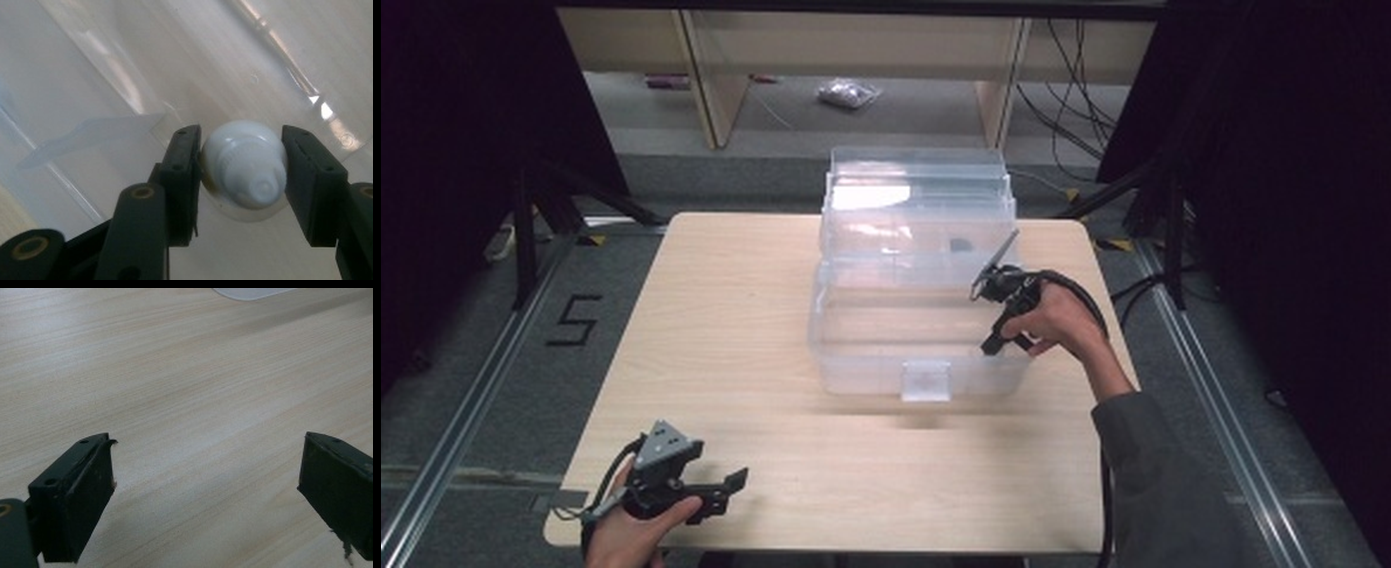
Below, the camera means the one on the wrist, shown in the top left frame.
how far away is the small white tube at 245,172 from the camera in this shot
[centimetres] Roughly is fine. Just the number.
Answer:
8
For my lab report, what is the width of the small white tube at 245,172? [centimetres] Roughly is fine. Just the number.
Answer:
3
